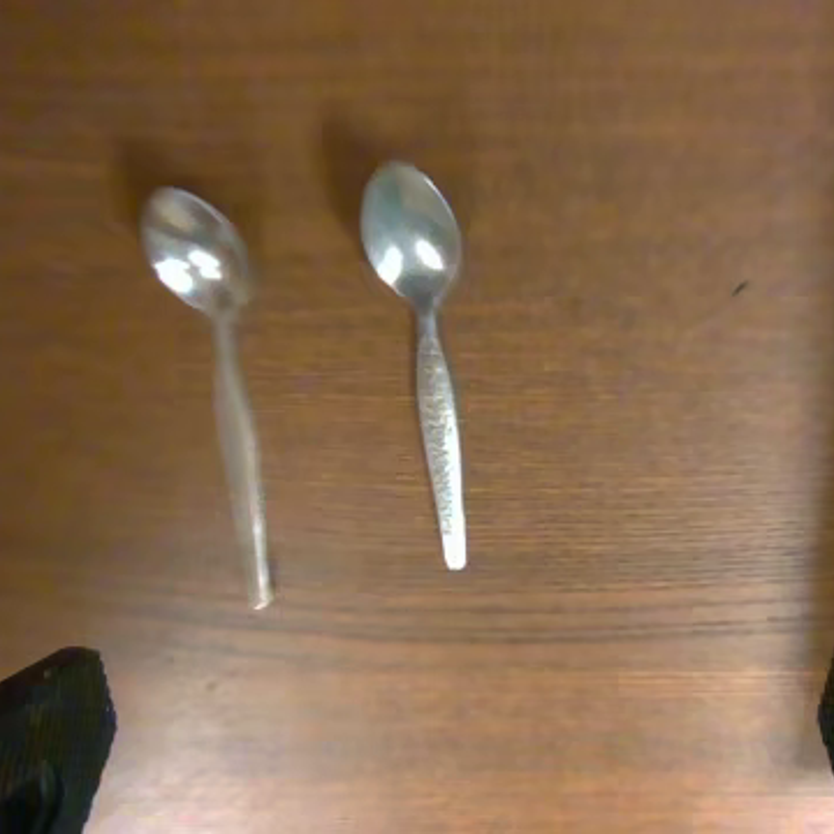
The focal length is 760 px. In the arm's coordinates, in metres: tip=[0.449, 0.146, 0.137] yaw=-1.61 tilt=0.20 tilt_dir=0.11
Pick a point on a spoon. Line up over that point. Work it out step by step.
Spoon: pixel (188, 235)
Spot straight below the gripper: (485, 404)
Gap right in the picture ≈ -0.084 m
Gap up in the picture ≈ 0.053 m
Picture right, in the arm's axes = (cos(yaw), sin(yaw)) = (cos(-1.61), sin(-1.61)) = (-0.039, -0.999)
Picture up, in the arm's axes = (-sin(yaw), cos(yaw)) = (0.999, -0.039)
Move = gap right × picture right + gap up × picture up = -0.084 × (-0.039, -0.999) + 0.053 × (0.999, -0.039) = (0.056, 0.082) m
Goal = tip + move = (0.449, 0.146) + (0.056, 0.082) = (0.505, 0.228) m
Distance to move = √(0.056² + 0.082²) = 0.099 m
Lined up before the move (within 0.02 m)? 0.099 ≥ 0.02, so no
